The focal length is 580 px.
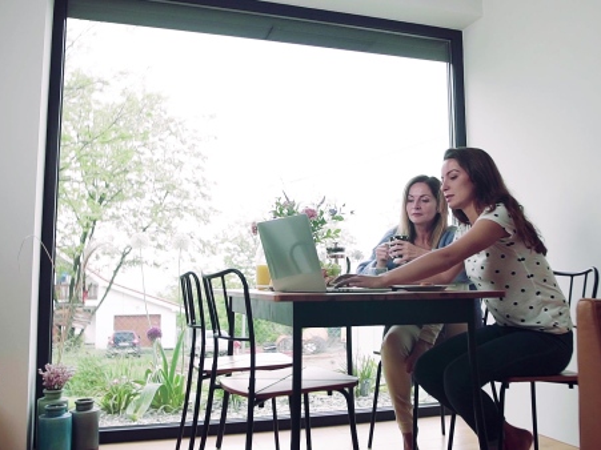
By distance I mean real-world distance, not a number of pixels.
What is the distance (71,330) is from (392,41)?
259 cm

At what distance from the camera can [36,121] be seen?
2.84m

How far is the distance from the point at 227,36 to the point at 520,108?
1743 millimetres

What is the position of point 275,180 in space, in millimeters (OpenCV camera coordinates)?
(-148, -262, 3435)

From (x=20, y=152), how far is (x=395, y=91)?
2.24 meters

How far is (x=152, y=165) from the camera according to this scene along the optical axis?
10.6ft

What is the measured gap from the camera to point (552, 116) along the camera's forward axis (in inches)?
117

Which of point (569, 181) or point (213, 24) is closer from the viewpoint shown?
point (569, 181)

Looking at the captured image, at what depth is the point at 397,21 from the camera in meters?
3.74

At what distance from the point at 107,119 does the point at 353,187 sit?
1.47 metres

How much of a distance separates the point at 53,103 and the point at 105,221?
667 millimetres

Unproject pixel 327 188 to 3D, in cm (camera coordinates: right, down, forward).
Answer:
(16, -22, 353)

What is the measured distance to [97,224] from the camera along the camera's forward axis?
10.2 feet

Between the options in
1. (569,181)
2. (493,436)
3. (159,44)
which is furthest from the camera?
(159,44)

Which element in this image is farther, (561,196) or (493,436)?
(561,196)

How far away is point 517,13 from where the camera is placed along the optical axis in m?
3.27

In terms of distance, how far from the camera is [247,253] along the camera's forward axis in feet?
10.9

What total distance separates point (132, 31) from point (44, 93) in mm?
640

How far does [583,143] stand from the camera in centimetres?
275

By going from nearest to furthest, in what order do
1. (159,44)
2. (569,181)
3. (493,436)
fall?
(493,436) → (569,181) → (159,44)

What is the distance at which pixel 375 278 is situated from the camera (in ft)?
6.22

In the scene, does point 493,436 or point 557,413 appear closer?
point 493,436

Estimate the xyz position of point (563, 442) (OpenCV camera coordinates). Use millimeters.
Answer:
(1277, 1060, 2797)
